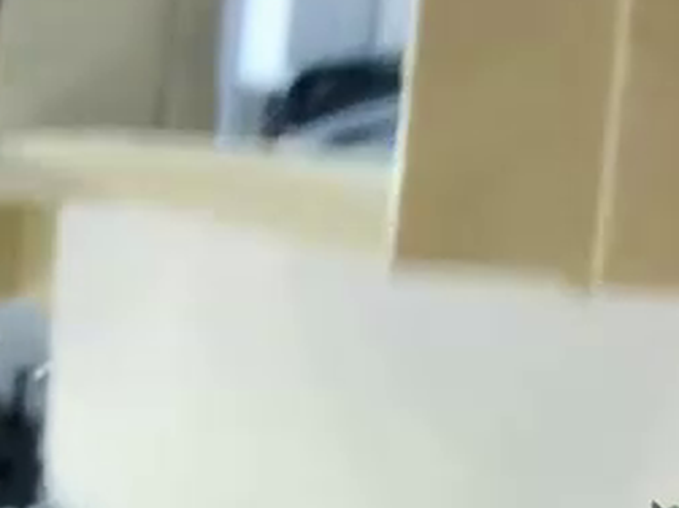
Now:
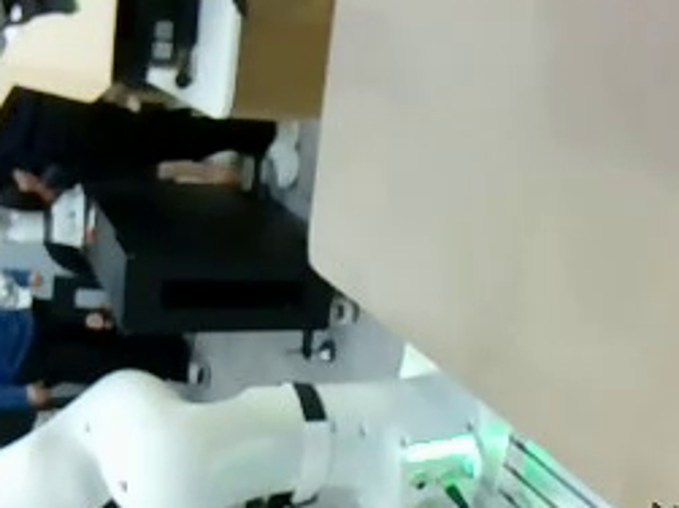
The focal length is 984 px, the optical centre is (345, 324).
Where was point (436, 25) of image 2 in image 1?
[176, 264]
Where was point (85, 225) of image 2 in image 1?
out of view
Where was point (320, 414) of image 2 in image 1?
out of view
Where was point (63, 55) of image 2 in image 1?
out of view
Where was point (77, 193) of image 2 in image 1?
out of view
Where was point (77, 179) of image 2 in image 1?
out of view
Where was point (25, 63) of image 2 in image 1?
out of view
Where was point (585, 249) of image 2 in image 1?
[362, 503]
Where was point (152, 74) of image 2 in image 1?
out of view
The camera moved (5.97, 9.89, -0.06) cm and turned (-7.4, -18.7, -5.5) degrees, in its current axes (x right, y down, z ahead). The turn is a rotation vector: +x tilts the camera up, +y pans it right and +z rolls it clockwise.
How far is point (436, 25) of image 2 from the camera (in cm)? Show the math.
In image 1: (176, 264)
Lens distortion: too large to triangulate
Estimated depth: about 81.9 cm
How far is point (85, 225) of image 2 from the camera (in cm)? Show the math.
In image 1: out of view, so can't triangulate
Estimated depth: about 318.6 cm
